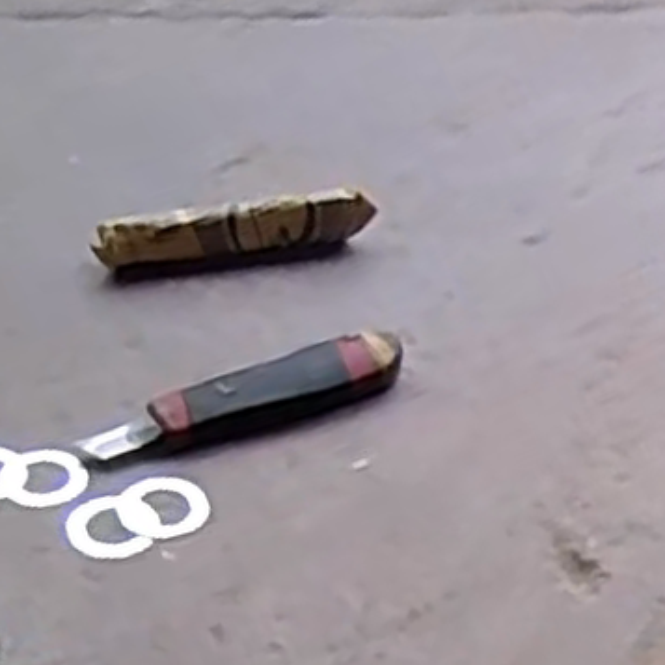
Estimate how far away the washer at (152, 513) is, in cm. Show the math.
Edge pixels: (116, 509), (210, 509)
Actual size ≈ 4.2 cm
Apparent size = 210 - 116 = 94 px
Focal length ≈ 1310 px
Distance from the camera = focal length * actual size / apparent size = 1310 * 4.2 / 94 = 58.5 cm
